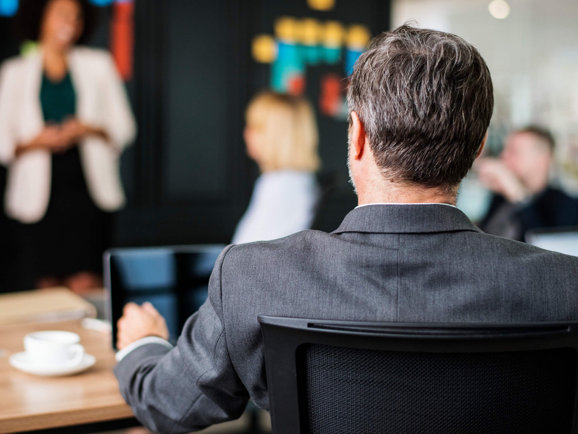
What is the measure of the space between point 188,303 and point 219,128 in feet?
11.6

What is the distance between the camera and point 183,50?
15.1ft

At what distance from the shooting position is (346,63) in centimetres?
533

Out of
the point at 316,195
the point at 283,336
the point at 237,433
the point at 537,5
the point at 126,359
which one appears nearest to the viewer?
the point at 283,336

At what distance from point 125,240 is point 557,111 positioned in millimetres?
3761

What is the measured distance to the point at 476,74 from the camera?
870mm

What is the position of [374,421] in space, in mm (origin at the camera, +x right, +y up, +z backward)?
(105, -252, -747)

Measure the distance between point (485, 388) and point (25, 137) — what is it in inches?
148

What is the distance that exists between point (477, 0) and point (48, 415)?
5183 mm

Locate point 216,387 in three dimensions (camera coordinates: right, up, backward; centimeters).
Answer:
(-11, -26, -94)

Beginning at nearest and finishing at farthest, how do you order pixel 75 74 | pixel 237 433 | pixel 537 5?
pixel 237 433, pixel 75 74, pixel 537 5

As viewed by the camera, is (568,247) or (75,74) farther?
(75,74)

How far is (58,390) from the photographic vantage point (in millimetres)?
1195

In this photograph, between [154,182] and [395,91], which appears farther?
[154,182]

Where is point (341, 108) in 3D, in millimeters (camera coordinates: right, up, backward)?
(464, 961, -5384)

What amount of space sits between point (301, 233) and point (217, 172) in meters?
4.02

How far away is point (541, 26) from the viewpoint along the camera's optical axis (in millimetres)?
5220

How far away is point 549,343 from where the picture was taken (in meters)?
0.68

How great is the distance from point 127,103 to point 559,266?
3.95 m

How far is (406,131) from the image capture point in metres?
0.86

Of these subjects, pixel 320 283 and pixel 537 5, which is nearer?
pixel 320 283

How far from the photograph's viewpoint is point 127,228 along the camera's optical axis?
175 inches

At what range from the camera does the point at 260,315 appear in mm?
751
